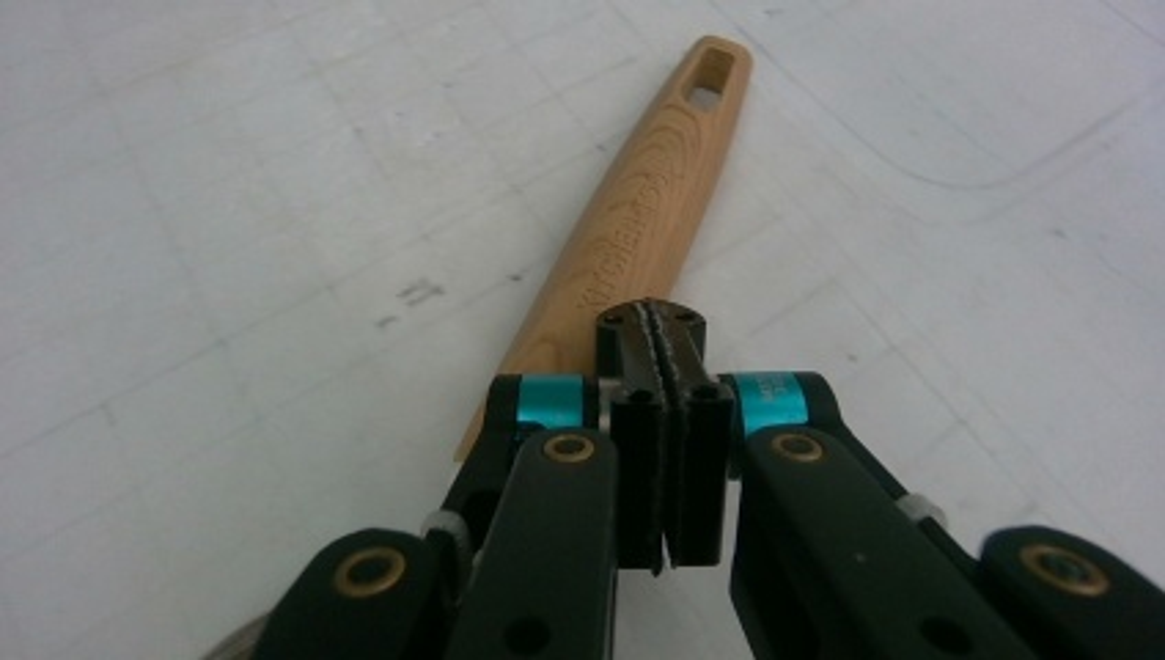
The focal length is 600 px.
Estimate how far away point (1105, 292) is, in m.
0.133
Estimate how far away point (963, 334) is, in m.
0.128
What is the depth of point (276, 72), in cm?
15.0
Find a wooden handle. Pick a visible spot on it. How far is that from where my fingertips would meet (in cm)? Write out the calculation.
Where the fingertips would meet: at (629, 364), depth ≈ 11.2 cm
Wooden handle: at (625, 254), depth ≈ 10.1 cm
Forward = object depth - fingertip depth = 10.1 - 11.2 = -1.1 cm
Right of the fingertips ≈ -0.2 cm
Down from the fingertips ≈ -1.9 cm
Straight-line distance = √(forward² + right² + down²) = √((-1.1)² + (-0.2)² + (-1.9)²) = 2.2 cm
